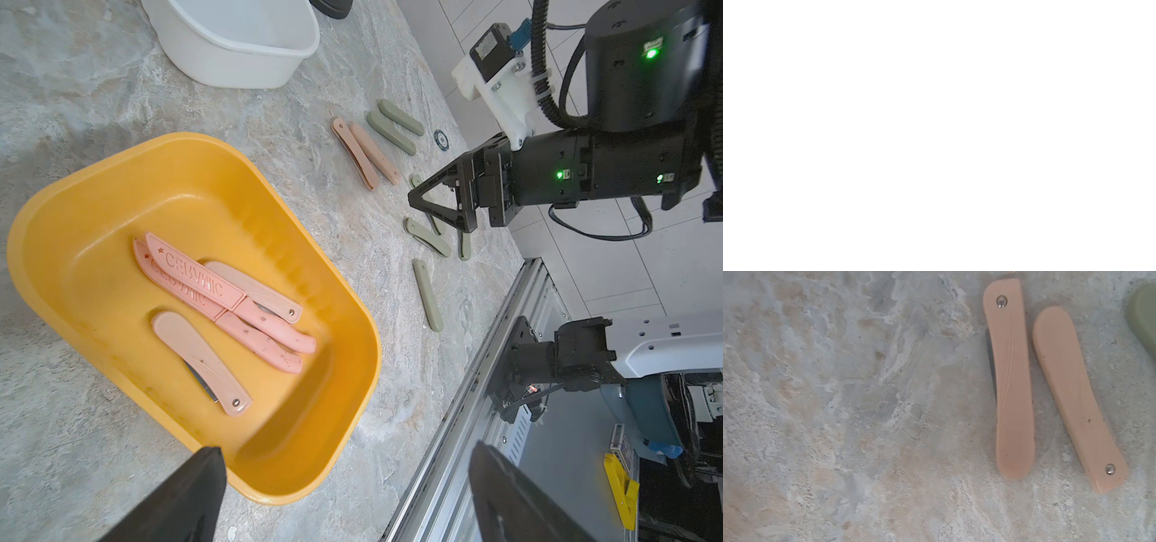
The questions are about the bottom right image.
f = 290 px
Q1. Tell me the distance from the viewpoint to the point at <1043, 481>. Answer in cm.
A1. Roughly 16.3 centimetres

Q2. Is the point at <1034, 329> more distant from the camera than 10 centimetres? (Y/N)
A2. Y

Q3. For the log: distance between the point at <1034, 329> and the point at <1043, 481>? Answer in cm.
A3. Roughly 8.0 centimetres

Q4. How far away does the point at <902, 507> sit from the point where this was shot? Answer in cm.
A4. Roughly 17.7 centimetres

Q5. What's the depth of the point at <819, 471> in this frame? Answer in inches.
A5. Roughly 7.4 inches

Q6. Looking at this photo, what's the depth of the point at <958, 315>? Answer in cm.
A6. Roughly 17.9 centimetres

